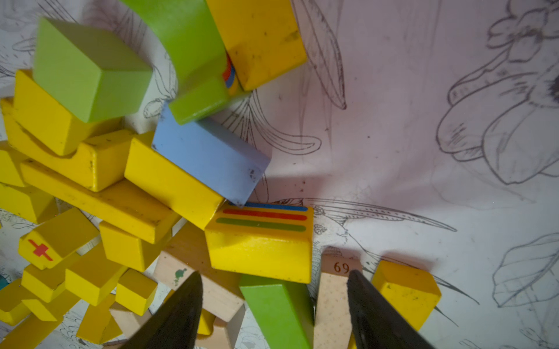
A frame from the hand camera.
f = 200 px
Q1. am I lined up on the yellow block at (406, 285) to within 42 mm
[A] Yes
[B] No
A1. [B] No

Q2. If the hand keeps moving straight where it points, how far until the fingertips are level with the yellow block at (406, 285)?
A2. 10 mm

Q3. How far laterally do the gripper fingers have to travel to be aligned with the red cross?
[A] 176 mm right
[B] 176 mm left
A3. [B] 176 mm left

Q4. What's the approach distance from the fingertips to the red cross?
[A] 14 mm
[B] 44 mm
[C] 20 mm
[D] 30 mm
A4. [B] 44 mm

